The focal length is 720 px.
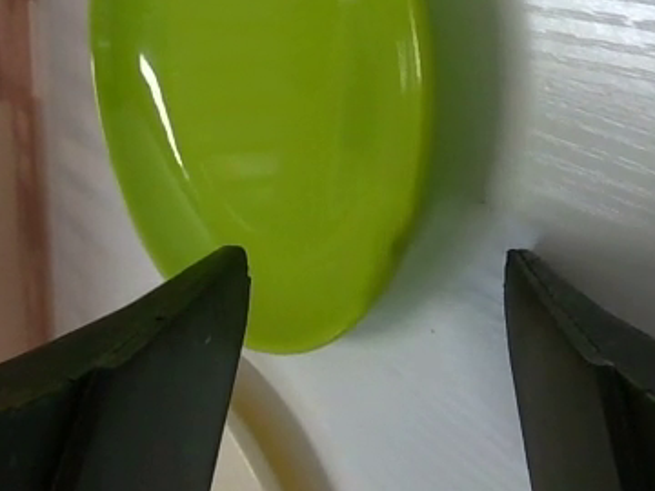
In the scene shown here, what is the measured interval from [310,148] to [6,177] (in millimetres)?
211

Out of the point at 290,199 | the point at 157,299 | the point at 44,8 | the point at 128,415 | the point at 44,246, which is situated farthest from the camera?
the point at 44,246

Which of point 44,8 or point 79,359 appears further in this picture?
point 44,8

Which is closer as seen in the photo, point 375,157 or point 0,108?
point 375,157

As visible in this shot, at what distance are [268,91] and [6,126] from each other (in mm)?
189

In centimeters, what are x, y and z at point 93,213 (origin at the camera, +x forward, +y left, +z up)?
(31.5, 9.9, 1.4)

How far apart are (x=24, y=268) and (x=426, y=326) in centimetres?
25.8

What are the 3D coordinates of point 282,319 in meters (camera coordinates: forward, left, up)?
(0.199, 0.012, -0.019)

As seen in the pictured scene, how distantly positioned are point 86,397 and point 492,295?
97mm

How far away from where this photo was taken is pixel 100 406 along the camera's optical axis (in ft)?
0.27

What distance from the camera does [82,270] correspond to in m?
0.34

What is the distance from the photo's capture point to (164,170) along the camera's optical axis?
238mm

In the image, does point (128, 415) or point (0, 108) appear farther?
point (0, 108)

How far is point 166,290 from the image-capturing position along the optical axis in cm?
12.0

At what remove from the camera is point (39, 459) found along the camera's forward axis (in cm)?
7.1

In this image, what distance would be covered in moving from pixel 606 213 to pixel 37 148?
0.29 meters

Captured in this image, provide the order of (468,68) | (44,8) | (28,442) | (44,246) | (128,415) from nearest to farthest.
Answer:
(28,442) → (128,415) → (468,68) → (44,8) → (44,246)

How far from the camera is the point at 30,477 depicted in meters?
0.07

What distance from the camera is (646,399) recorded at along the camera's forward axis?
0.233 feet

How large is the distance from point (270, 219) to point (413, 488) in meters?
0.08

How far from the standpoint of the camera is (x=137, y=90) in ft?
0.78

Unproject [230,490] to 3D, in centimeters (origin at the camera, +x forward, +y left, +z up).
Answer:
(26.5, 3.3, -8.5)

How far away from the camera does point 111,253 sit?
1.013ft
